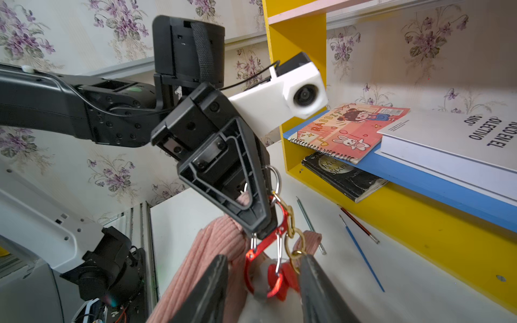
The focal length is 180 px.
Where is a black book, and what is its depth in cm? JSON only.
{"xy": [356, 183], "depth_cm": 47.7}
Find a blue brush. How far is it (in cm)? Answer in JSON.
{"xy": [340, 214], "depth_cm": 44.6}
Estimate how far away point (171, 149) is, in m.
0.149
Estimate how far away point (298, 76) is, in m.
0.144
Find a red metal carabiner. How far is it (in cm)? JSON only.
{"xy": [252, 253], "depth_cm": 10.5}
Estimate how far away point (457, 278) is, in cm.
30.1
